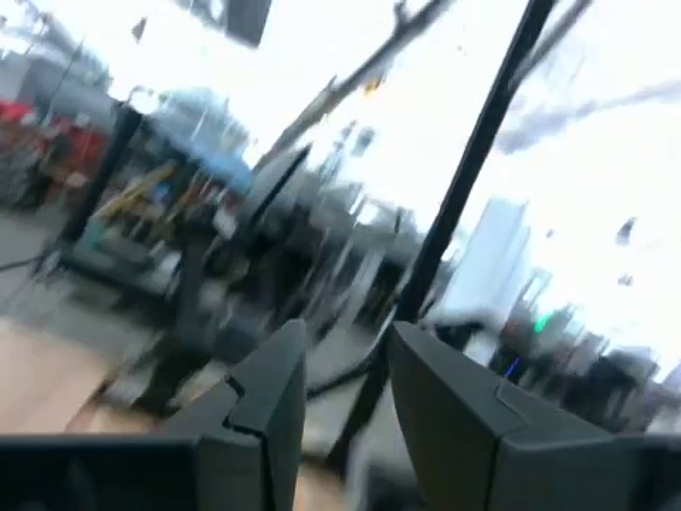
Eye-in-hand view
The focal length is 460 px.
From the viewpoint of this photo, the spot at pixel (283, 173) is 114.0 centimetres away.
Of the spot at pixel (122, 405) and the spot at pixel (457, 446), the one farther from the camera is the spot at pixel (122, 405).
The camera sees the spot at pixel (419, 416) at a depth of 8.5 centimetres.
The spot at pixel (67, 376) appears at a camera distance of 46.7 centimetres.
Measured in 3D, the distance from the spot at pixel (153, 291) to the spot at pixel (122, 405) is 36.3 centimetres.
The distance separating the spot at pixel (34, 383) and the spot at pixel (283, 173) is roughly 80.1 centimetres.
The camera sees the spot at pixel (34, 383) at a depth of 42.6 centimetres.
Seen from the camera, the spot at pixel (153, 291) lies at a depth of 105.3 centimetres.
